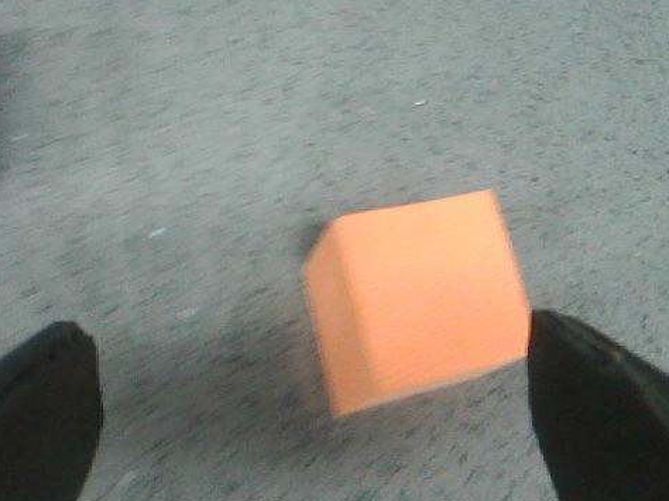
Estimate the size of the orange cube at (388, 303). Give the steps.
True size: about 8.3 cm
Opposite edges: (312, 322), (518, 271)
Size in the image = sqrt((518 - 312)^2 + (322 - 271)^2) = 212 px
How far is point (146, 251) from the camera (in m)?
0.278
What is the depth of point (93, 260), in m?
0.272
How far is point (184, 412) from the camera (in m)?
0.258
